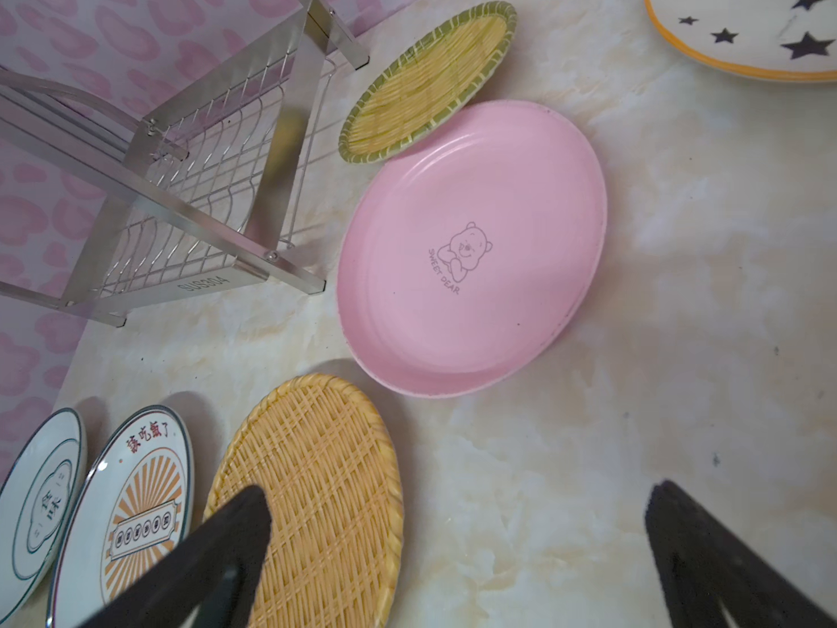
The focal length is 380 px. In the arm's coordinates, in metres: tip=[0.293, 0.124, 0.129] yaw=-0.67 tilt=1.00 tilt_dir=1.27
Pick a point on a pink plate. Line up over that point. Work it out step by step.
Pink plate: pixel (472, 247)
Spot straight below the gripper: (577, 495)
Error right in the image ≈ -0.054 m
Error up in the image ≈ 0.146 m
Image right, in the arm's axes = (cos(yaw), sin(yaw)) = (cos(-0.67), sin(-0.67)) = (0.784, -0.621)
Image up, in the arm's axes = (-sin(yaw), cos(yaw)) = (0.621, 0.784)
Move = error right × image right + error up × image up = -0.054 × (0.784, -0.621) + 0.146 × (0.621, 0.784) = (0.048, 0.148) m
Target = tip + move = (0.293, 0.124) + (0.048, 0.148) = (0.341, 0.272) m
Length of the move = √(0.048² + 0.148²) = 0.156 m
Lined up already (within 0.02 m)? 0.156 ≥ 0.02, so no
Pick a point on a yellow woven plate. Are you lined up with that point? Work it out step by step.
Yellow woven plate: pixel (313, 449)
Spot straight below the gripper: (577, 495)
Error right in the image ≈ -0.178 m
Error up in the image ≈ 0.023 m
Image right, in the arm's axes = (cos(yaw), sin(yaw)) = (cos(-0.67), sin(-0.67)) = (0.784, -0.621)
Image up, in the arm's axes = (-sin(yaw), cos(yaw)) = (0.621, 0.784)
Move = error right × image right + error up × image up = -0.178 × (0.784, -0.621) + 0.023 × (0.621, 0.784) = (-0.125, 0.129) m
Target = tip + move = (0.293, 0.124) + (-0.125, 0.129) = (0.168, 0.253) m
Length of the move = √((-0.125)² + 0.129²) = 0.180 m
Lined up (within 0.02 m)? 0.180 ≥ 0.02, so no
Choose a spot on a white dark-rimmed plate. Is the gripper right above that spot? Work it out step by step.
White dark-rimmed plate: pixel (131, 517)
Spot straight below the gripper: (577, 495)
Error right in the image ≈ -0.412 m
Error up in the image ≈ -0.027 m
Image right, in the arm's axes = (cos(yaw), sin(yaw)) = (cos(-0.67), sin(-0.67)) = (0.784, -0.621)
Image up, in the arm's axes = (-sin(yaw), cos(yaw)) = (0.621, 0.784)
Move = error right × image right + error up × image up = -0.412 × (0.784, -0.621) + (-0.027) × (0.621, 0.784) = (-0.340, 0.235) m
Target = tip + move = (0.293, 0.124) + (-0.340, 0.235) = (-0.047, 0.359) m
Length of the move = √((-0.340)² + 0.235²) = 0.413 m
Lined up (within 0.02 m)? 0.413 ≥ 0.02, so no
